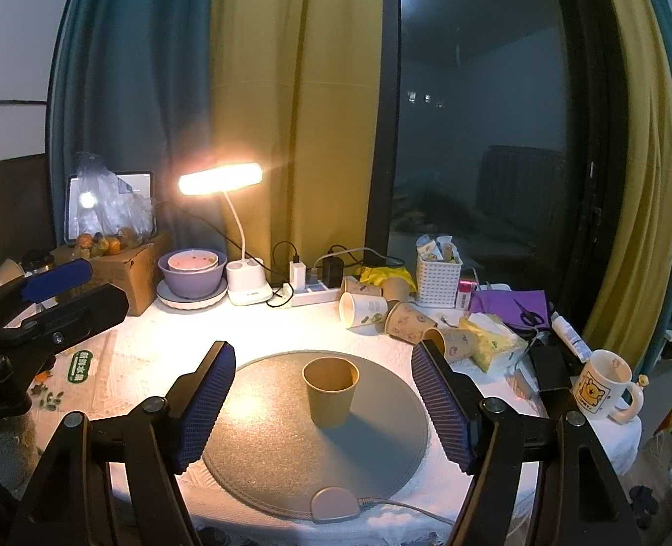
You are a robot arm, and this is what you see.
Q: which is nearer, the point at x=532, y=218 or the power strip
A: the power strip
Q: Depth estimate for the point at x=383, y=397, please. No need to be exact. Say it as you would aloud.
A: seventeen inches
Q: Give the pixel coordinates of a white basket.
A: x=438, y=278
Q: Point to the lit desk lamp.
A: x=222, y=180
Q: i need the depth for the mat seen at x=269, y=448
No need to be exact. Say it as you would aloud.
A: thirteen inches
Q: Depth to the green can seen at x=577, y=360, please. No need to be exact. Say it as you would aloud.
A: no green can in this image
